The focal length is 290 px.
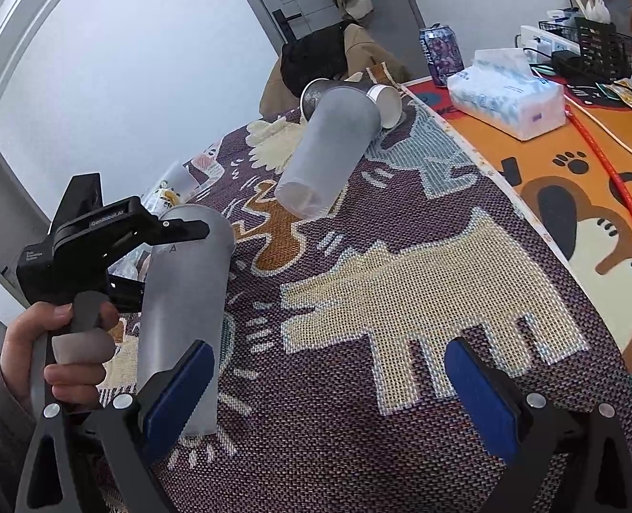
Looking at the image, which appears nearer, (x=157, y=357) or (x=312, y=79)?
(x=157, y=357)

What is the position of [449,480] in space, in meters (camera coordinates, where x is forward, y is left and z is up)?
(0.098, -0.063, -0.108)

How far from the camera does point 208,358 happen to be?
107 millimetres

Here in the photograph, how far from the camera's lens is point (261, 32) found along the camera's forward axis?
131.1 centimetres

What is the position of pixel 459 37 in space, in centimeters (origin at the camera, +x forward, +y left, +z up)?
(100.2, -68.7, 107.7)

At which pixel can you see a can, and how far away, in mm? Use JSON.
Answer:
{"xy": [442, 52], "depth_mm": 360}

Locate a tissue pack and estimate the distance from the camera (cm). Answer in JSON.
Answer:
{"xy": [504, 97], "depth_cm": 22.6}

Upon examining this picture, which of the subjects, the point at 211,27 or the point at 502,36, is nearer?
the point at 502,36

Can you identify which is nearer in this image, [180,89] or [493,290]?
[493,290]

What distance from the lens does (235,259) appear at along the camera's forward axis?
30.6 centimetres

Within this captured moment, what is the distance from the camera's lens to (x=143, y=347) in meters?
0.176

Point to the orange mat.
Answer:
[614,196]

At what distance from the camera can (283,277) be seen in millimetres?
248

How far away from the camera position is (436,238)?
0.205 metres

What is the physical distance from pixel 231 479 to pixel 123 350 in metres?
0.235

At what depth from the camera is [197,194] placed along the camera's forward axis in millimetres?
527

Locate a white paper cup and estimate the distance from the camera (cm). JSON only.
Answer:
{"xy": [385, 103], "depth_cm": 33.6}

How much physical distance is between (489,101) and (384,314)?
269 millimetres

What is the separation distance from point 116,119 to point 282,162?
1.955 meters

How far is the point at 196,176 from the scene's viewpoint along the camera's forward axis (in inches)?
22.96

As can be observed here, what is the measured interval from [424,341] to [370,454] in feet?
0.236
